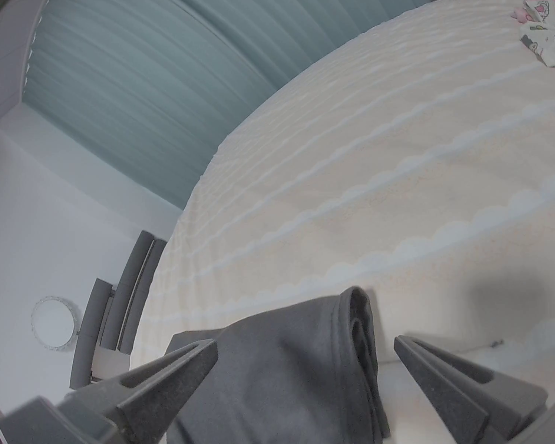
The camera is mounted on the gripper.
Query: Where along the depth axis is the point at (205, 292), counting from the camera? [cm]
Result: It's 27.7 cm away.
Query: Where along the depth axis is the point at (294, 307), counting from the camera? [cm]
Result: It's 12.6 cm away.
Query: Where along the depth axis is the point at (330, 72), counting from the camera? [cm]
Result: It's 49.3 cm away.
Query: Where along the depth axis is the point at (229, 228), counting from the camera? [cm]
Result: It's 33.6 cm away.
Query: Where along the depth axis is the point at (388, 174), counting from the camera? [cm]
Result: It's 15.4 cm away.
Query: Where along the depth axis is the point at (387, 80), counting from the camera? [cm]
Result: It's 24.9 cm away.
